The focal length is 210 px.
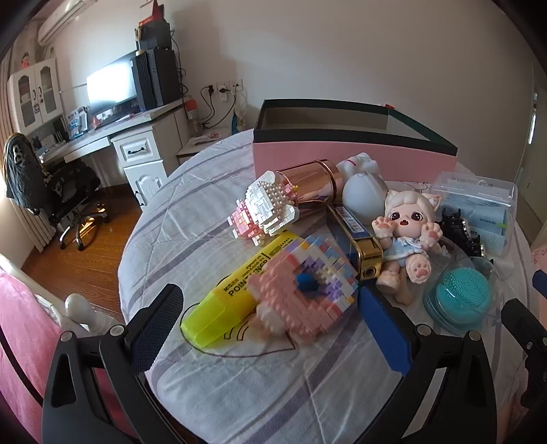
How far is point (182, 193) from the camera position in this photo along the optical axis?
0.219 metres

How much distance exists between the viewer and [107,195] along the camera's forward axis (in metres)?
1.696

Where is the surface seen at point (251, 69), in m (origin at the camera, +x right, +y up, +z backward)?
(-0.107, 0.980, -1.064)

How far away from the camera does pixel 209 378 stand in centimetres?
8.7

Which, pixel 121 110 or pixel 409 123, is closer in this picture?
pixel 409 123

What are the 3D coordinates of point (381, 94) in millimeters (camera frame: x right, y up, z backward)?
(778, 906, -1096)

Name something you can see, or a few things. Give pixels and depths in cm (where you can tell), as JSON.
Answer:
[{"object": "open pink box", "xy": [341, 156]}, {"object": "office chair", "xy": [44, 191]}, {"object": "round striped table", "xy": [205, 383], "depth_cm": 8.5}, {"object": "rose-gold tube", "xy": [309, 179], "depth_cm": 16.4}, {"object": "pink block-built donut", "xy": [304, 297], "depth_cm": 10.0}, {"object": "yellow highlighter", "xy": [236, 294], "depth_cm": 11.5}]

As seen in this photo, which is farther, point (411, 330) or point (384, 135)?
point (384, 135)

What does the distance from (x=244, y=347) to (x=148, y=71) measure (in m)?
1.297

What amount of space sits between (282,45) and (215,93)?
540 millimetres

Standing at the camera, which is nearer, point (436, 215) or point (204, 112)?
point (436, 215)

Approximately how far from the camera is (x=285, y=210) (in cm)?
14.3

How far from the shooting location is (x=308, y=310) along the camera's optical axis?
0.097 m

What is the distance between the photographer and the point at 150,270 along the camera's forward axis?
144mm

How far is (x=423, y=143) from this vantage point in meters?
0.189

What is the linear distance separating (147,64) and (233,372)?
1317 millimetres

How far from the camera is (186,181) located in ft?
0.786

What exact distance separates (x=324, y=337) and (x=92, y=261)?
1.588m
